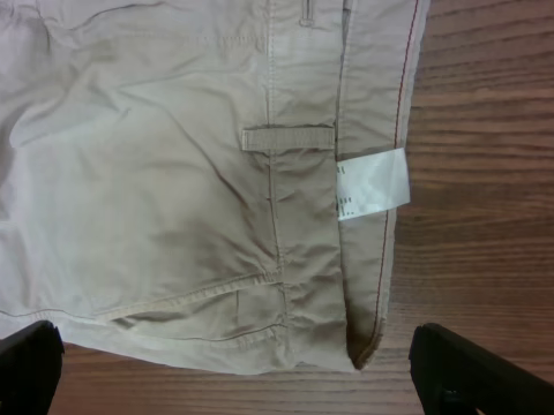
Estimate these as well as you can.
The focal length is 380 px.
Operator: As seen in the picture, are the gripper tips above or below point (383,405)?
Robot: In the picture, the gripper tips are above point (383,405).
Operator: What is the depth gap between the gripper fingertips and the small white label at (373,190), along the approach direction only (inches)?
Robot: The small white label at (373,190) lies ahead of the gripper tips, along the gripper axis, by 5.7 in.
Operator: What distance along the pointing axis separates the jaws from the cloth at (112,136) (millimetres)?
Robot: Moving straight along its axis, the tool tip reaches the level of the cloth at (112,136) after 188 mm.
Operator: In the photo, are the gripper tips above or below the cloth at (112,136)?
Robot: In the photo, the gripper tips are below the cloth at (112,136).
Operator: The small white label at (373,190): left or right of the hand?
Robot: The small white label at (373,190) is positioned to the gripper's right.
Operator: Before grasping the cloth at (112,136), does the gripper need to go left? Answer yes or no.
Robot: Yes.
